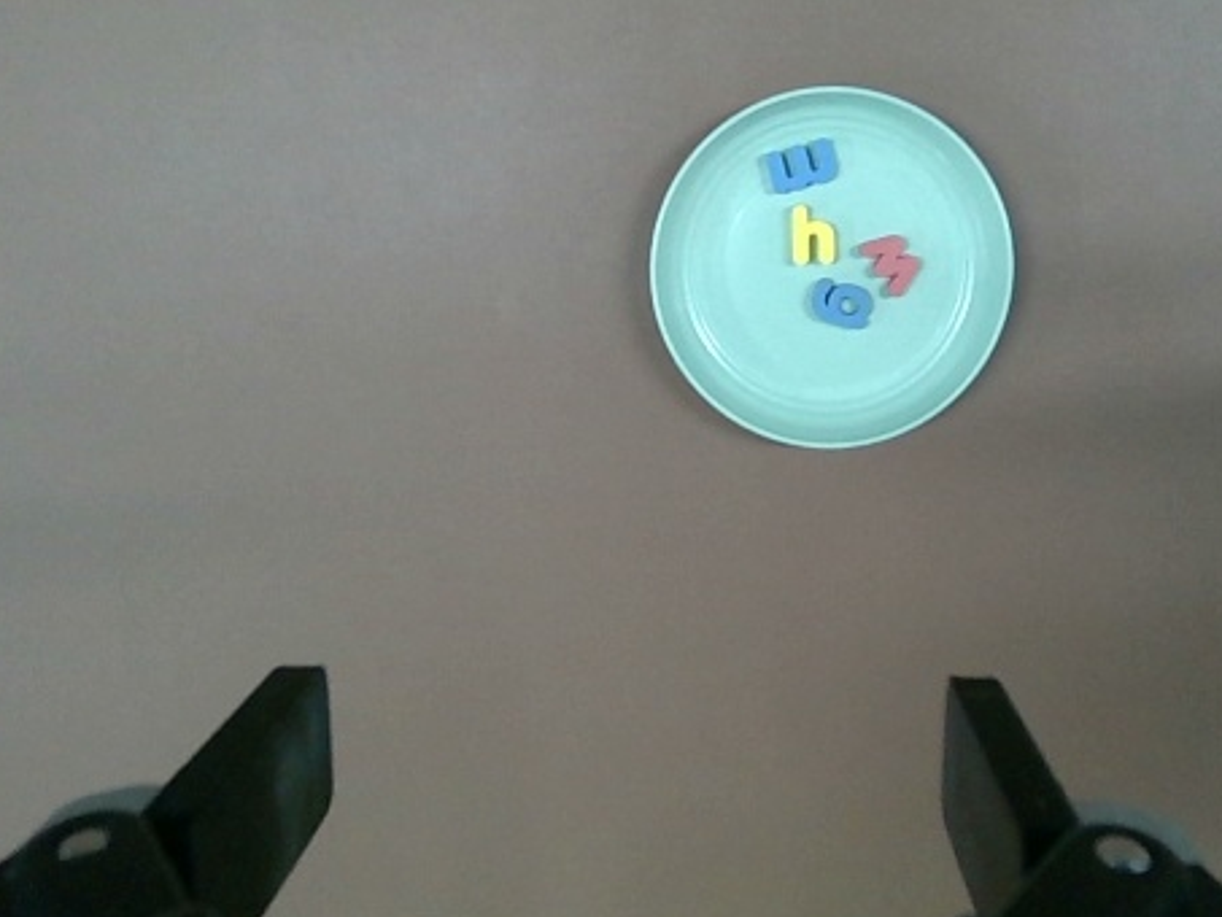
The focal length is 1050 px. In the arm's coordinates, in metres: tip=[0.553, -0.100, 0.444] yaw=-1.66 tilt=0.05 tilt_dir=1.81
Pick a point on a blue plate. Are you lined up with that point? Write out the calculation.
Blue plate: pixel (832, 260)
Going straight down, the gripper lands at: (720, 362)
Gap right in the image ≈ 0.064 m
Gap up in the image ≈ 0.057 m
Image right, in the arm's axes = (cos(yaw), sin(yaw)) = (cos(-1.66), sin(-1.66)) = (-0.089, -0.996)
Image up, in the arm's axes = (-sin(yaw), cos(yaw)) = (0.996, -0.089)
Move = gap right * image right + gap up * image up = 0.064 * (-0.089, -0.996) + 0.057 * (0.996, -0.089) = (0.051, -0.069) m
New position = tip + move = (0.553, -0.100) + (0.051, -0.069) = (0.604, -0.169) m
Distance to move = sqrt(0.051^2 + (-0.069)^2) = 0.086 m
Lined up (within 0.02 m)? 0.086 >= 0.02, so no
